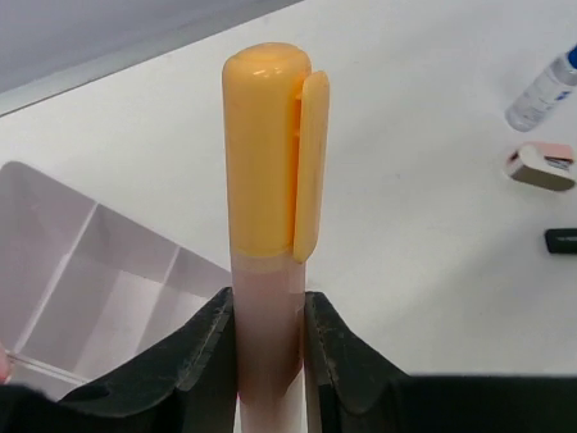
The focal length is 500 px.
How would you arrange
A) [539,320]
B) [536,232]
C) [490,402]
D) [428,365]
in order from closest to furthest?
[490,402], [428,365], [539,320], [536,232]

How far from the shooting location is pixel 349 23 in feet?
1.778

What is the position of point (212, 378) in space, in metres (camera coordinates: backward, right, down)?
(-0.097, -0.015, 0.032)

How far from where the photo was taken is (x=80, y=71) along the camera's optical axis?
1.532 ft

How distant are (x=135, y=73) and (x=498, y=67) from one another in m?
0.383

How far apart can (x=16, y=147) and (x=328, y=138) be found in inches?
10.70

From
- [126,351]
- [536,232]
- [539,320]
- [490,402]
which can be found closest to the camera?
[490,402]

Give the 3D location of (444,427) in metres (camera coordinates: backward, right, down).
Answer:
(-0.032, 0.010, 0.014)

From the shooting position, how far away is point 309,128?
0.321 ft

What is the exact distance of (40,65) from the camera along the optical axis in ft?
1.501

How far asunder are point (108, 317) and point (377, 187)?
0.846 ft

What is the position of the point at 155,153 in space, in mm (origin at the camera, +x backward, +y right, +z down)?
(-440, -115, -55)

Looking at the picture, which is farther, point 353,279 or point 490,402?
point 353,279

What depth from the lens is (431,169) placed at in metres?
0.485

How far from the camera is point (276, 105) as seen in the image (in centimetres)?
9.4

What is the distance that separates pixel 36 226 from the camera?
0.308 meters

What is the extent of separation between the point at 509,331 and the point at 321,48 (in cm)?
32.8

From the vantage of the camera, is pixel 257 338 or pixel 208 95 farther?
pixel 208 95

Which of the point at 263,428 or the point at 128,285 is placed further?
the point at 128,285

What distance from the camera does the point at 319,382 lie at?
8.3 cm

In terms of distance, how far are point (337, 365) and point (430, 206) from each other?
1.318ft

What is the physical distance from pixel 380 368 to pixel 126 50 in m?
0.472

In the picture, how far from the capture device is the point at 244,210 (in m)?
0.105
